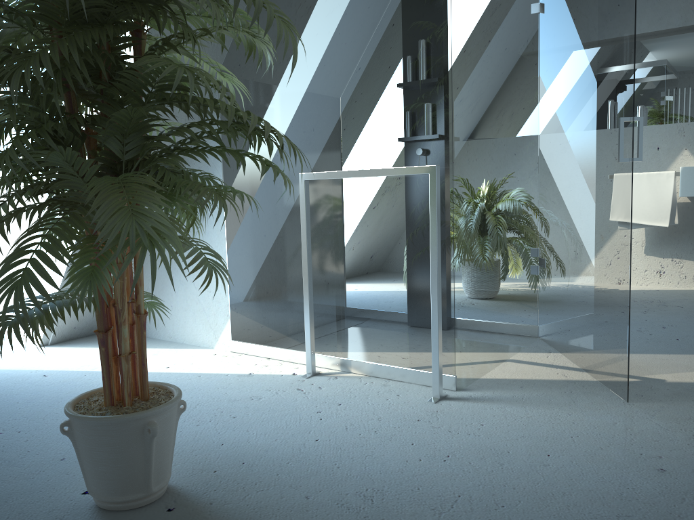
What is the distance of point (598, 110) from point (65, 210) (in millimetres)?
1914

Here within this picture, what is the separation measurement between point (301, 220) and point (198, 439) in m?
0.99

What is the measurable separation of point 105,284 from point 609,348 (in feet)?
5.97

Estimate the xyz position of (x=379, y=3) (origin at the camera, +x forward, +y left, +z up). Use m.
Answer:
(2.34, -0.13, 1.00)

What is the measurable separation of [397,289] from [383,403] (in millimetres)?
471

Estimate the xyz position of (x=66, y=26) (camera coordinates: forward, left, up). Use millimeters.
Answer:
(1345, 627, 524)

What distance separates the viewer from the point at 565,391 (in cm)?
228

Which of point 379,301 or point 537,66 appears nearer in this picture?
point 379,301

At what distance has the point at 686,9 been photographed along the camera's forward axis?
433 cm

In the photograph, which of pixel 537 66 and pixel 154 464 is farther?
pixel 537 66

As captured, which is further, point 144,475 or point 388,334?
point 388,334

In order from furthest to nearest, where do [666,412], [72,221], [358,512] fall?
[666,412], [358,512], [72,221]

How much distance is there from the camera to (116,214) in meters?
1.08

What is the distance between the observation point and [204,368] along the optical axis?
8.97ft

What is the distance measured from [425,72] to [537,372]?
131 cm

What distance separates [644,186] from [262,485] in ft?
12.7

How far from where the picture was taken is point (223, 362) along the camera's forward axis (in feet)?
9.28

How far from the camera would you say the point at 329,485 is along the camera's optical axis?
159 cm

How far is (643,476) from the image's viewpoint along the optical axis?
1.59 meters

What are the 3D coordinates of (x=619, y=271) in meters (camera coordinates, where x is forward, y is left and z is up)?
(2.17, -0.98, -0.04)

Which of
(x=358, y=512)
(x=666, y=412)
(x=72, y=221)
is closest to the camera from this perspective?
(x=72, y=221)

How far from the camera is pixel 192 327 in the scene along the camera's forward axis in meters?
3.18

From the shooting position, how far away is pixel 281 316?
110 inches
